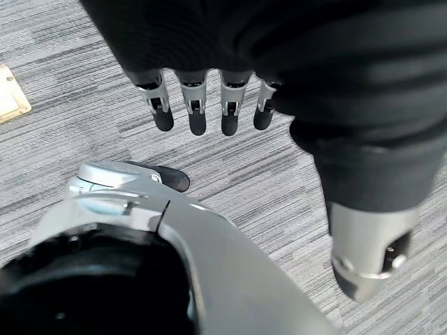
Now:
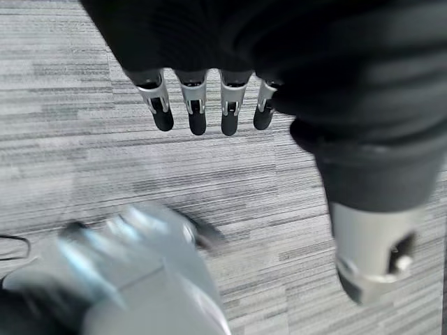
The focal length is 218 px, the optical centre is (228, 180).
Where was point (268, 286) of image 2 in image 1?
[326, 287]
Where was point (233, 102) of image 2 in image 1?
on the gripper
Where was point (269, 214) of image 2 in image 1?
[315, 229]
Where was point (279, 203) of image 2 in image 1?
[321, 217]
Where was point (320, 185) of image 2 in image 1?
hidden
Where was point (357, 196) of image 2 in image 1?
on the gripper
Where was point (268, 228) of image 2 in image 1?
[316, 241]
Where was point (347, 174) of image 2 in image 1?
on the gripper
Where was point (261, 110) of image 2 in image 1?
on the gripper
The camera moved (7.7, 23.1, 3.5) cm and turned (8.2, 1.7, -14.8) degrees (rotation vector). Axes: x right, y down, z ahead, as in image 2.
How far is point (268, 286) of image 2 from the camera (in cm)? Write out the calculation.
In image 1: (326, 287)
Lens distortion: small
Corrected for the turn = (326, 287) rotated by (-8.2, -1.7, 14.8) degrees = (290, 351)
Parallax in y = 351 - 286 = 65 px
Pixels from centre = 351 - 180 = 171 px
Depth = (focal length · move down - pixels from centre · move ahead) / parallax = (218 · 23.1 - 171 · 3.5) / 65 = (5035.8 - 598.5) / 65 = 4437.3 / 65 = 68.3 cm
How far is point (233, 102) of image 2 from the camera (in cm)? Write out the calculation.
In image 1: it moves with the camera, so can't triangulate
Estimated depth ≈ 16.8 cm
